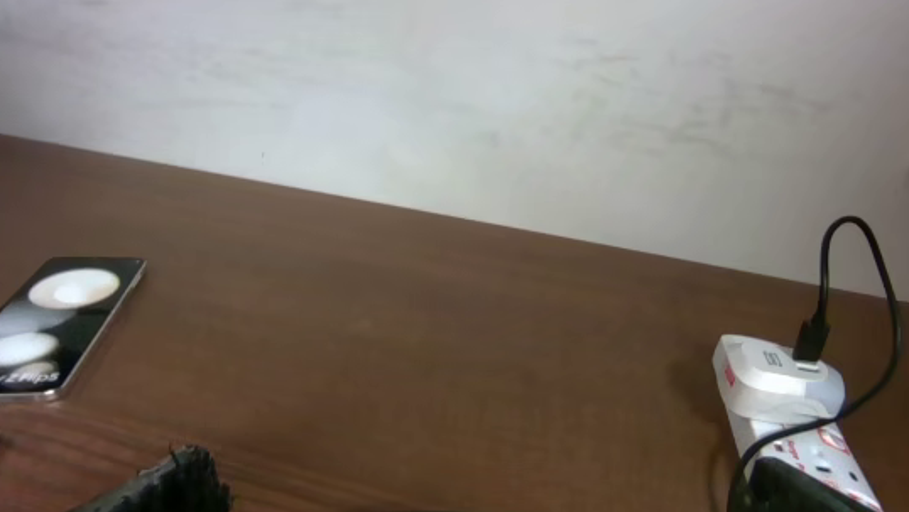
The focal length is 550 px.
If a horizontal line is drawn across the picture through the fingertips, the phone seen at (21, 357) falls above it.
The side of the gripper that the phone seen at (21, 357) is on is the left.
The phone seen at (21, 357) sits 337 millimetres from the camera.
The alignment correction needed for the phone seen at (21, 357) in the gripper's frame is 291 millimetres to the left and 113 millimetres down.
